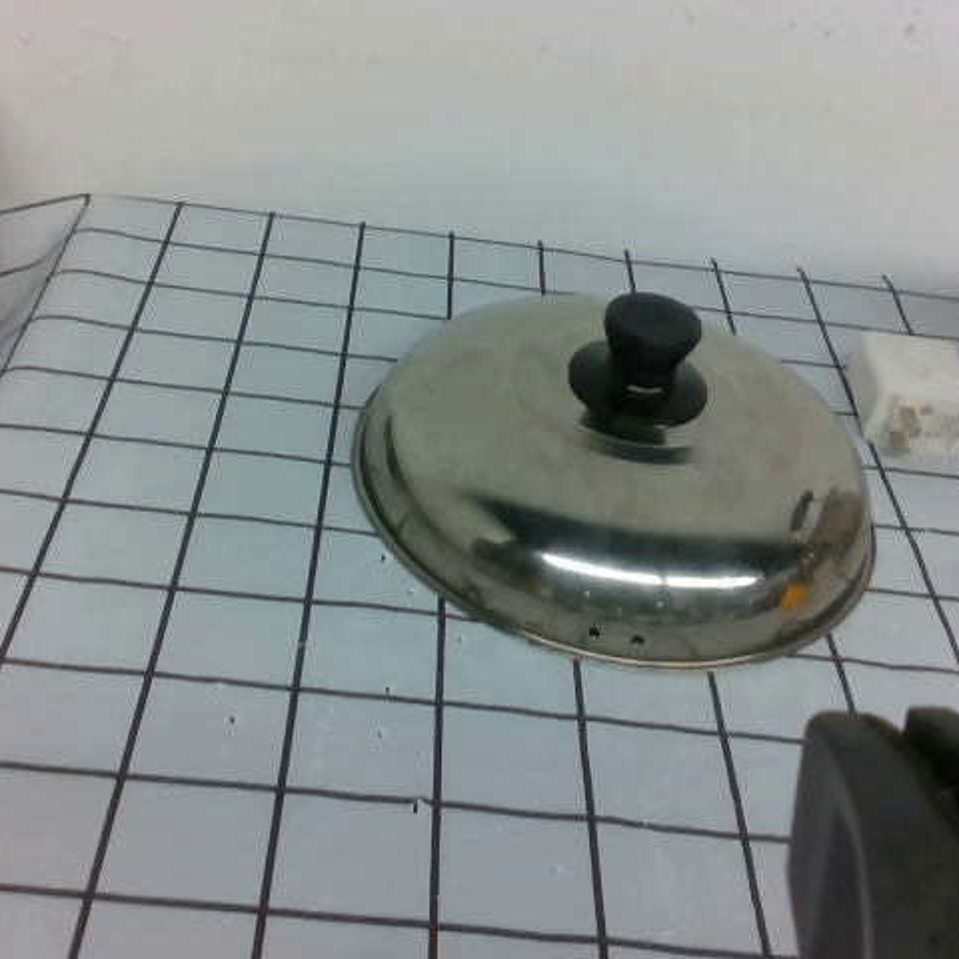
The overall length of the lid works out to 21 centimetres.
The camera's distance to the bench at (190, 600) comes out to 44 centimetres.
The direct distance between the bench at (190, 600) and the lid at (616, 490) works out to 16 centimetres.
